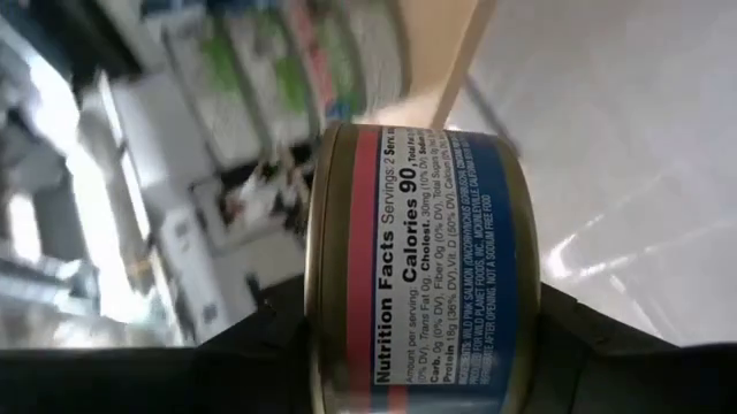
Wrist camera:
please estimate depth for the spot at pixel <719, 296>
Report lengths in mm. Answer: 264 millimeters
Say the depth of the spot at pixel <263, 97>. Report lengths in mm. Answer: 203 millimeters
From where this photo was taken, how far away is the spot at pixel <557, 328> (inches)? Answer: 2.5 inches
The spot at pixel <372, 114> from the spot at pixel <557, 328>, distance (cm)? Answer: 20.2 centimeters
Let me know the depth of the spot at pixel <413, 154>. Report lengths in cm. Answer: 8.1 centimeters
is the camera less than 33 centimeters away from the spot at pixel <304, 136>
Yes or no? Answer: yes
